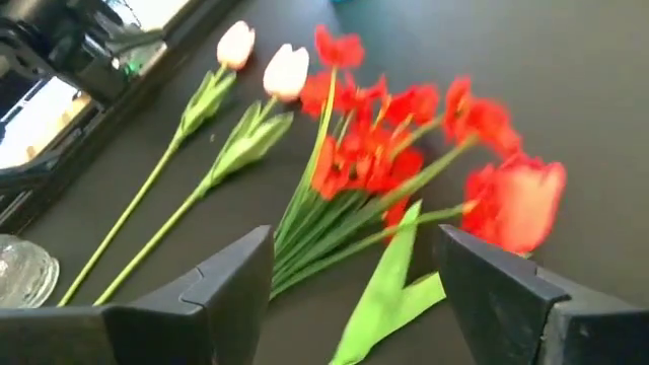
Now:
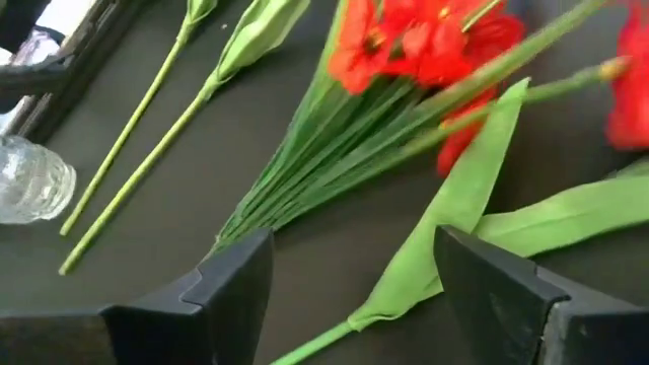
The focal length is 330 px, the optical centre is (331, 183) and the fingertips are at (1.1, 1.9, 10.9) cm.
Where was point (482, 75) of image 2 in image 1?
[401, 190]
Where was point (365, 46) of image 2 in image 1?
[333, 168]
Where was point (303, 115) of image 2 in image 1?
[293, 212]
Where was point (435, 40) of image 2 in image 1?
[374, 168]
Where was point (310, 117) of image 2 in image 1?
[297, 214]
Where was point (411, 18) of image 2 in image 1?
[361, 151]
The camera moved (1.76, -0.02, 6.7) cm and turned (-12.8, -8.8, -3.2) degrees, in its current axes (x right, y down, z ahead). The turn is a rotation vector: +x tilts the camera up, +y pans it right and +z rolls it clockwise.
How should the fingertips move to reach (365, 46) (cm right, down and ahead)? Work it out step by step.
Match in image 1: (333, 168)
Lens distortion: small
With the camera's turn undone = (333, 168) rotated by (12.8, 8.8, 3.2) degrees = (388, 93)
Shift in y = 93 - 46 = 47 px
Pixels from centre = 93 - 183 = -90 px
Depth = (focal length * move down - pixels from centre * move ahead) / shift = (330 * (-0.02) - (-90) * 6.7) / 47 = (-6.6 - (-603)) / 47 = 596.4 / 47 = 12.7 cm
Right of the camera = (x - centre x) * depth / focal length = (365 - 331) * 12.7 / 330 = 1.3 cm
Down from the camera = (y - centre y) * depth / focal length = (46 - 183) * 12.7 / 330 = -5.3 cm
From the fingertips = (right, down, depth) - fingertips = (1.3, -5.3, 12.7) - (1.1, 1.9, 10.9) = (0.2, -7.2, 1.8) cm
Would closing now pinch that exact spot? no
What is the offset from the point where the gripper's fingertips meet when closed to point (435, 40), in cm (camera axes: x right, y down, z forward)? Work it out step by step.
Match in image 1: (374, 168)
Lens distortion: small
With the camera's turn undone = (374, 168) rotated by (12.8, 8.8, 3.2) degrees = (433, 94)
Shift in y = 94 - 40 = 54 px
Pixels from centre = 94 - 183 = -89 px
Depth = (focal length * move down - pixels from centre * move ahead) / shift = (330 * (-0.02) - (-89) * 6.7) / 54 = (-6.6 - (-596.3)) / 54 = 589.7 / 54 = 10.9 cm
Right of the camera = (x - centre x) * depth / focal length = (435 - 331) * 10.9 / 330 = 3.4 cm
Down from the camera = (y - centre y) * depth / focal length = (40 - 183) * 10.9 / 330 = -4.7 cm
From the fingertips = (right, down, depth) - fingertips = (3.4, -4.7, 10.9) - (1.1, 1.9, 10.9) = (2.3, -6.6, 0.0) cm
Would closing now pinch that exact spot? no
